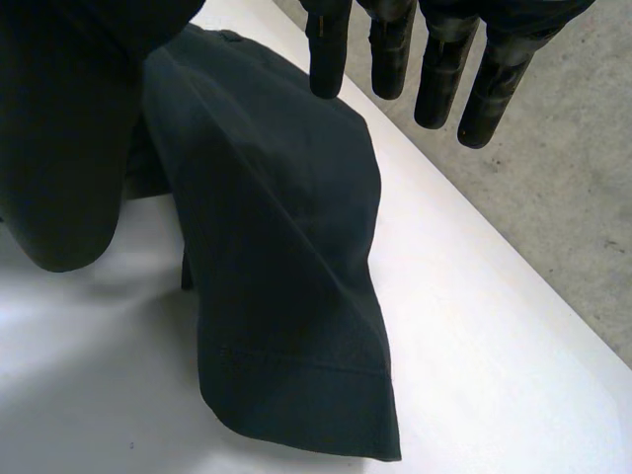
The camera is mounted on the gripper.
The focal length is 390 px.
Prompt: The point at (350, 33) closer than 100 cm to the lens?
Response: yes

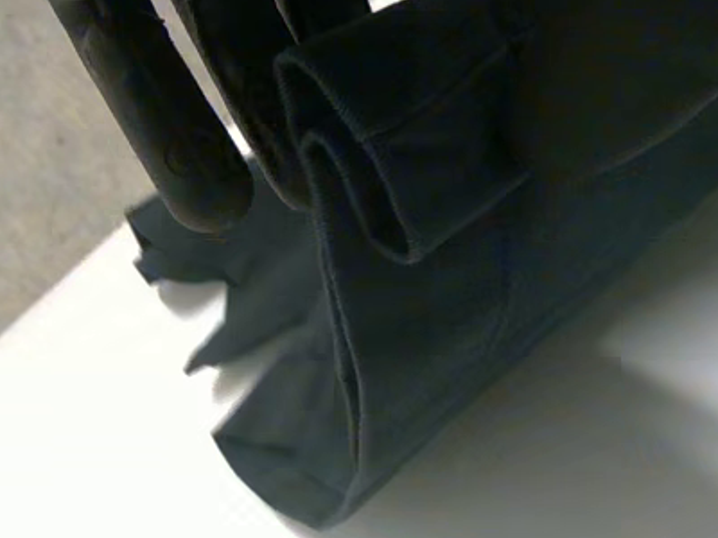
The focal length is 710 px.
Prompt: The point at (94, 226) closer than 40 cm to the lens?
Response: no

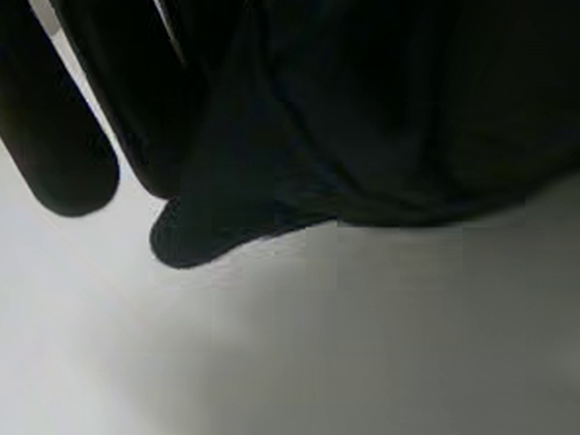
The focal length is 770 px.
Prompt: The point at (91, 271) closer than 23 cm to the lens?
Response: no

